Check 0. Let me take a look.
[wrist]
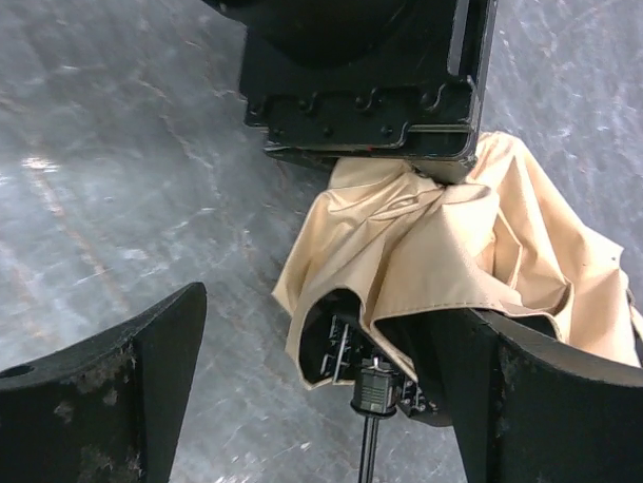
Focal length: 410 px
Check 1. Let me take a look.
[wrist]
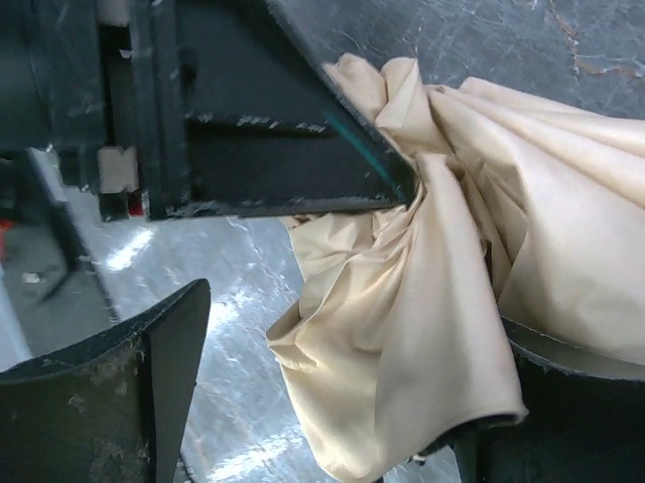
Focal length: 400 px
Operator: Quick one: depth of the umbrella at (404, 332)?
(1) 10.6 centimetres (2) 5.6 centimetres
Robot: 1
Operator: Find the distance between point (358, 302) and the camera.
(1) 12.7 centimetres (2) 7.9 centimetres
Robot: 1
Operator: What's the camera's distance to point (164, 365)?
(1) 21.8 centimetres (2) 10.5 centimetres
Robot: 2
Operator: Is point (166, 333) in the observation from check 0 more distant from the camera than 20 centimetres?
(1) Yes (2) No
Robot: 2
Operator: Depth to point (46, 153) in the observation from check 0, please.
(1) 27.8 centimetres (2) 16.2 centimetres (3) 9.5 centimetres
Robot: 2
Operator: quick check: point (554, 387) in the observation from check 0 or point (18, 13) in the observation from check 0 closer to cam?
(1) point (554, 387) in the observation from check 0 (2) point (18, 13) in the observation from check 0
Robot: 1
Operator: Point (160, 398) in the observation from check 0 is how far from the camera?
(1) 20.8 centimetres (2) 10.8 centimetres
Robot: 2
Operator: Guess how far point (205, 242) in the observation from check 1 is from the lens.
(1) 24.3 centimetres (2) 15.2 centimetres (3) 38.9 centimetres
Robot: 1
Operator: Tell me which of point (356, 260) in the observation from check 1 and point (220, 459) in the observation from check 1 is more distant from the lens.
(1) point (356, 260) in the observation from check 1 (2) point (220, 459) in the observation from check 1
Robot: 2
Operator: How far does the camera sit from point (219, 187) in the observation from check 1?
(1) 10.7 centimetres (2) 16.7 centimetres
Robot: 1
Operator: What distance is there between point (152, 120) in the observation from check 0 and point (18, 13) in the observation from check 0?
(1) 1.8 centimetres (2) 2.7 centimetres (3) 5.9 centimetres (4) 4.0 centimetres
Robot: 3
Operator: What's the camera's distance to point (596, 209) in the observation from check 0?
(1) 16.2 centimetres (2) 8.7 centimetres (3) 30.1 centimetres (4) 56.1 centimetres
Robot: 3
